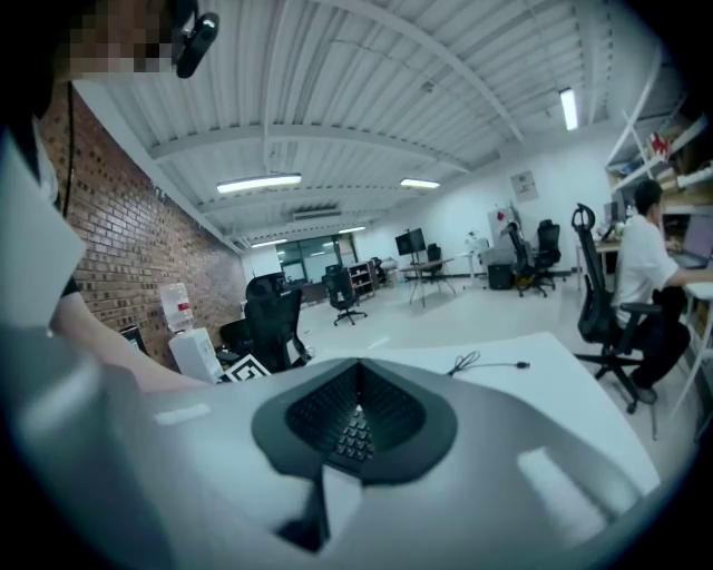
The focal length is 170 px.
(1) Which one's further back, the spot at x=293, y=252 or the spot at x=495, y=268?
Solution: The spot at x=293, y=252.
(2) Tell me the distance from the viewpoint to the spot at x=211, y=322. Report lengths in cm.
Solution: 192 centimetres.
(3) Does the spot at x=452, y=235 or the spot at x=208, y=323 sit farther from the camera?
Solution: The spot at x=452, y=235.
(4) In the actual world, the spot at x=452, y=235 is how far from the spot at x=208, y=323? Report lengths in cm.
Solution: 525 centimetres.
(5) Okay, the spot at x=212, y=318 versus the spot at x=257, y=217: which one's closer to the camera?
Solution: The spot at x=212, y=318.
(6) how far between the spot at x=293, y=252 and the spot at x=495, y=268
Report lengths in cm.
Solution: 447 centimetres.
